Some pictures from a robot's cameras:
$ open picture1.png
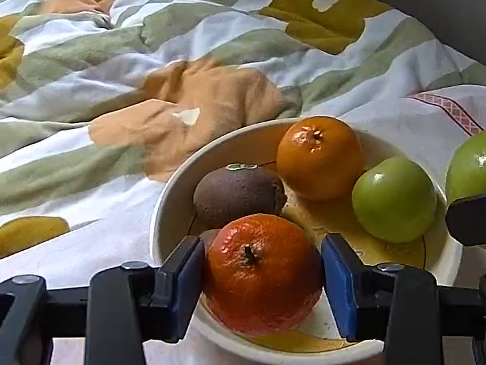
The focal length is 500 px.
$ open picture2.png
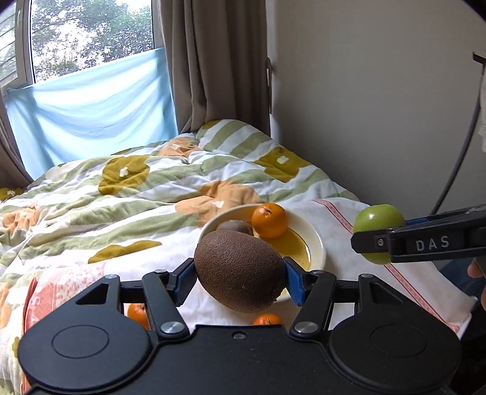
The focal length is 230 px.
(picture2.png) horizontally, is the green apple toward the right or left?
right

